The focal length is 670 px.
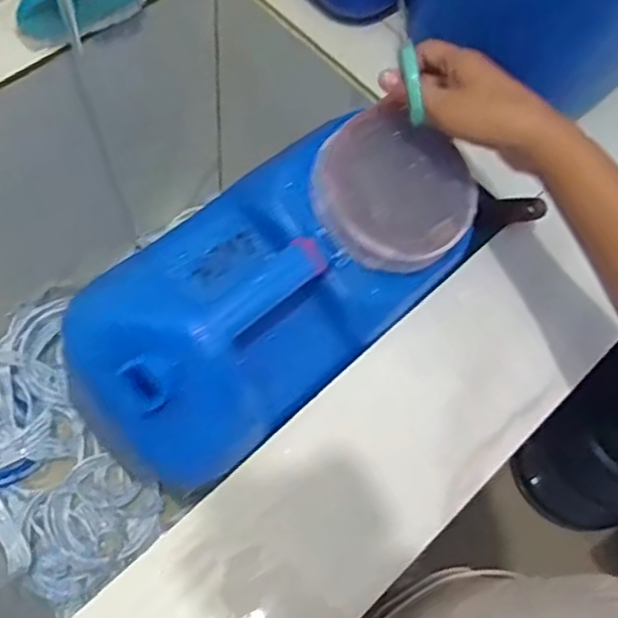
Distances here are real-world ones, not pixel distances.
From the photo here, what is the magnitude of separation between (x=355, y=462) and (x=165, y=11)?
56.3cm

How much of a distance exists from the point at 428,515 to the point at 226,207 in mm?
271

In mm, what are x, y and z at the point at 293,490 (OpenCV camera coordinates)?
(-12, 134, 495)

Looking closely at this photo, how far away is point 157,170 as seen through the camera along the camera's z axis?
890 millimetres

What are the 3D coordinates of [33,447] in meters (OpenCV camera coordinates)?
(-0.343, 0.172, 0.817)

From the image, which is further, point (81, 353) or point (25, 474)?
point (25, 474)

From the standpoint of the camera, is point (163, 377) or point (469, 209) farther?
point (469, 209)

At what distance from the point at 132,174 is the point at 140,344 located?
1.659ft

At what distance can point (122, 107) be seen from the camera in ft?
2.65

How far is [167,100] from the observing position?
830 mm

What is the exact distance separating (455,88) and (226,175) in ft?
1.75

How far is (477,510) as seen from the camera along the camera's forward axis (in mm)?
1332

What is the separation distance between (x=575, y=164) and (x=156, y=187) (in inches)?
24.39

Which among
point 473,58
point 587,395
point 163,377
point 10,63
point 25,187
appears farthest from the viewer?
point 587,395

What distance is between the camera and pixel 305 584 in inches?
18.89

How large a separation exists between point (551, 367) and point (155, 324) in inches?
12.20

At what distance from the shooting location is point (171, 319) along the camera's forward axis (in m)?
0.43

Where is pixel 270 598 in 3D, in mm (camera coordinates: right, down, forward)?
(-28, 205, 475)

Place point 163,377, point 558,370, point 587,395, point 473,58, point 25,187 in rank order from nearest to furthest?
point 163,377, point 473,58, point 558,370, point 25,187, point 587,395

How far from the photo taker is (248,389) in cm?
43.9

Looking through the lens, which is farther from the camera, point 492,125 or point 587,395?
point 587,395

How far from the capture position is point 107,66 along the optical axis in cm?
76.8

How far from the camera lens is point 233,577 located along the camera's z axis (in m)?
0.48
